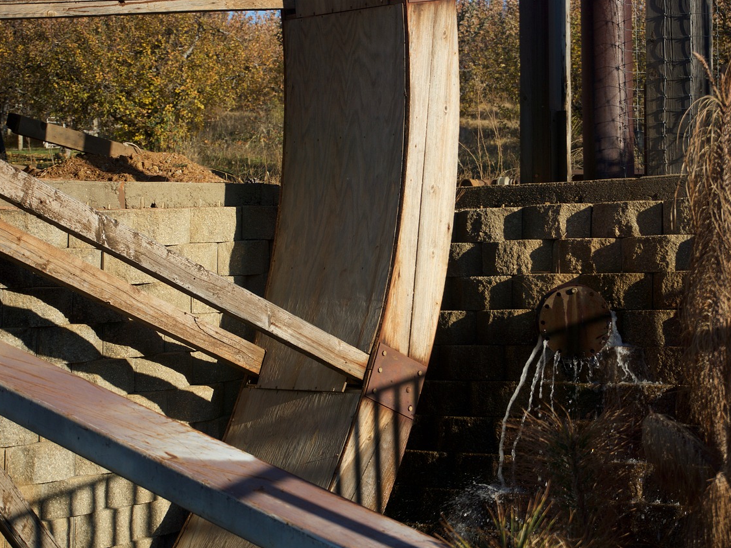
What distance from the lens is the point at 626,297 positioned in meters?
4.66

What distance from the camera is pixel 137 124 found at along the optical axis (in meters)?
13.6

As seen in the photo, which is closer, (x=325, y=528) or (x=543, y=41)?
(x=325, y=528)

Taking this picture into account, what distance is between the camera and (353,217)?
4701 millimetres

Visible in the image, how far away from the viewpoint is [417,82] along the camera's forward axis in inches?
181

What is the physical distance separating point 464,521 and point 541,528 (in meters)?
1.24

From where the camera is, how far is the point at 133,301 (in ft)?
13.1

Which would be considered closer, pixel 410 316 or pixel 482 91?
pixel 410 316

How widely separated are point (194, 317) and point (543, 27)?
12.2 ft

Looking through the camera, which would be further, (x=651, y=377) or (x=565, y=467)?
(x=651, y=377)

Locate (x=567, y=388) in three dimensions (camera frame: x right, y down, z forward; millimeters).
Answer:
(1128, 636, 4493)

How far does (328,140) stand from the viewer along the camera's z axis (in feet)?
16.0

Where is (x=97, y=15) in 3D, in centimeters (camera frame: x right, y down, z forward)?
(-146, -141, 443)

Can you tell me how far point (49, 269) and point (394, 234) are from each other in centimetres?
180

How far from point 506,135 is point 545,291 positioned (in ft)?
40.0

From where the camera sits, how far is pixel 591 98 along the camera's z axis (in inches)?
247

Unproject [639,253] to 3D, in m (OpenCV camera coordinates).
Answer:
(1.59, -0.12, 4.68)

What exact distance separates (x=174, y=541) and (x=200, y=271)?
190 centimetres

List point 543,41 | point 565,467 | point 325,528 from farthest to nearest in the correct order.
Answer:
1. point 543,41
2. point 565,467
3. point 325,528

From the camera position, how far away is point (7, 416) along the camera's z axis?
6.70ft

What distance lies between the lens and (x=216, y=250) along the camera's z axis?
4.92 m

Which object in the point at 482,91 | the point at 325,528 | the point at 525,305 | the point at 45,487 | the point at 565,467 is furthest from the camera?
the point at 482,91

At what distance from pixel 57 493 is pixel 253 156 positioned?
410 inches
